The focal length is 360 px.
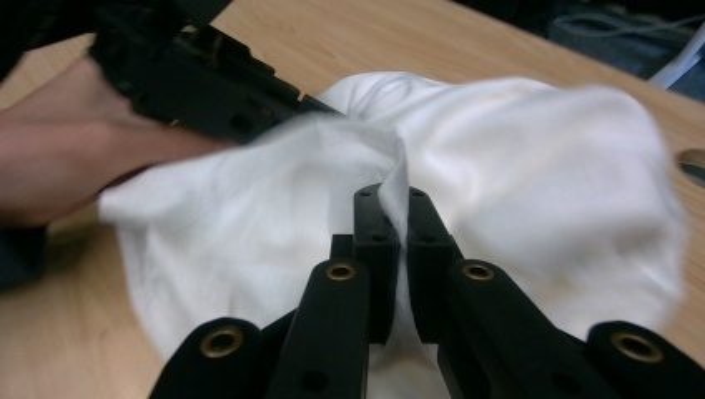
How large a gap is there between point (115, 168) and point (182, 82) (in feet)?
0.172

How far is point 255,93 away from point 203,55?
3.2cm

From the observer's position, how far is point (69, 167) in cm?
15.8

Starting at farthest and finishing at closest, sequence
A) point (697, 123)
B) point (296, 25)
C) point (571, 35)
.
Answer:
1. point (571, 35)
2. point (296, 25)
3. point (697, 123)

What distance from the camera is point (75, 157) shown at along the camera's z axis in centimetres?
15.7

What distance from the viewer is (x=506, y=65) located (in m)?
0.367

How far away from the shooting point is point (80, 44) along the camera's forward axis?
0.399m

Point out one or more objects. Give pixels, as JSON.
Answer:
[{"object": "cloth", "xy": [517, 167]}]

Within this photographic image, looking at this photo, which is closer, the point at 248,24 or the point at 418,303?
the point at 418,303

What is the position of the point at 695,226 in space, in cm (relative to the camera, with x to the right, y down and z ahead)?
(23.1, 1.9, 24.1)

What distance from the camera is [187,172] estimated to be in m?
0.173

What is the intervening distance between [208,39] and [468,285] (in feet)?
0.584

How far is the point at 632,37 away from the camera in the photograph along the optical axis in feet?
5.446

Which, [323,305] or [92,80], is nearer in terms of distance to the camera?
[323,305]

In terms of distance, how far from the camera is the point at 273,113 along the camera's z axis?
16.3 centimetres

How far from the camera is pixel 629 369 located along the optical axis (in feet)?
0.169

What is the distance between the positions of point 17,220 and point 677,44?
2.261 meters

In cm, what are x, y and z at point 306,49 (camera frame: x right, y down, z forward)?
(-4.8, -16.1, 38.7)
